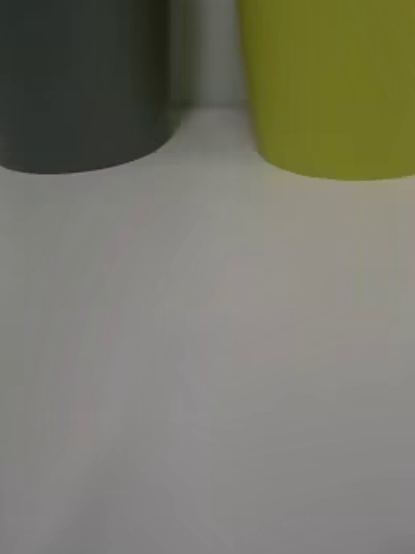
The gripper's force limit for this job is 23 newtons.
What's the length of the vector from the spot at (x=111, y=17) to the gray bin at (x=54, y=8)?
Answer:
41 millimeters
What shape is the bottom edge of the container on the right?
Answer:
Its bottom edge is rounded.
What distance is the spot at (x=393, y=501) from the camera at?
Answer:
221 millimeters
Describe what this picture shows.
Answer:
The lower parts of a dark gray container and a yellow-green container stand side by side on a plain, pale surface.
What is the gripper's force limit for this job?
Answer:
23 newtons
is the gray bin at (x=54, y=8) further away than 200 millimeters from cam
(Y/N)
Answer:
Y
